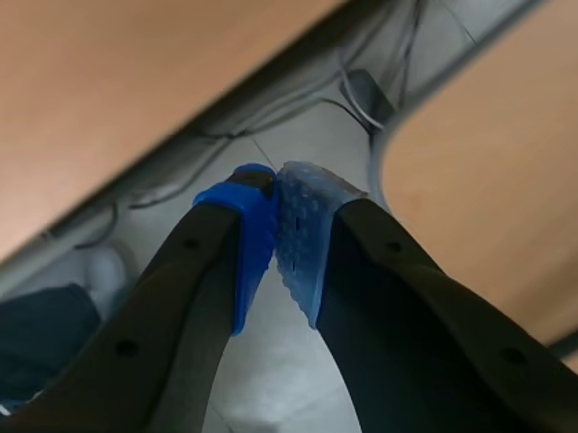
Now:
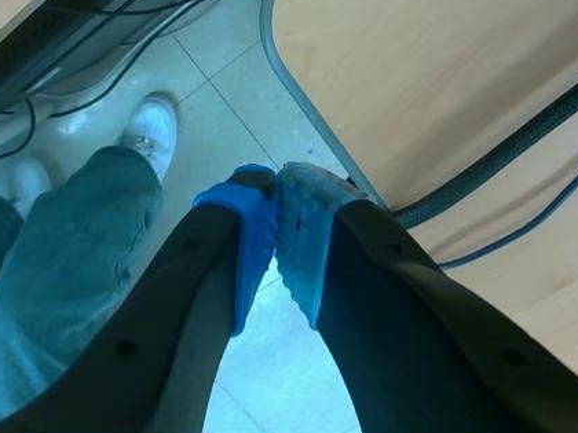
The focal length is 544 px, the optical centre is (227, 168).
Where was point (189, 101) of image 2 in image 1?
hidden
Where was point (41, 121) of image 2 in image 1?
[123, 213]
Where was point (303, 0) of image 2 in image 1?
[412, 154]
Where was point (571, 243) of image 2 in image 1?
out of view
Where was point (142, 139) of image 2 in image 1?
hidden
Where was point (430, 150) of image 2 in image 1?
[537, 300]
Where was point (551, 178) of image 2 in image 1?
out of view
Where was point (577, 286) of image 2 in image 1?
out of view
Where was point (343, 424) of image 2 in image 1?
out of view
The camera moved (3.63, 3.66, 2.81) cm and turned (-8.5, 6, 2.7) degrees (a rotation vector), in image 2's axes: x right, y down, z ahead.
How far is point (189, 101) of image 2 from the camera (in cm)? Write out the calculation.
In image 1: hidden, so can't triangulate
Estimated depth: about 114.0 cm
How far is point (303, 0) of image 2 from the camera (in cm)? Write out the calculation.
In image 1: (412, 154)
Lens distortion: small
With the camera's turn undone = (412, 154) rotated by (8.5, -6, -2.7) degrees = (350, 67)
Parallax in y = 67 - 0 = 67 px
Pixels from centre = 67 - 168 = -101 px
Depth = (focal length * move down - pixels from centre * move ahead) / parallax = (544 * 3.66 - (-101) * 2.81) / 67 = (1991.04 - (-283.81)) / 67 = 2274.85 / 67 = 34.0 cm
